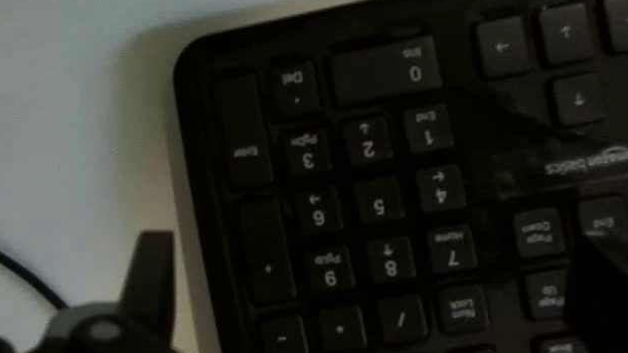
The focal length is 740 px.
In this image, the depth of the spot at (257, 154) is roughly 23.5 cm.
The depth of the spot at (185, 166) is 25.4 cm.
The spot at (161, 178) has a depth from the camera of 25.4 cm.
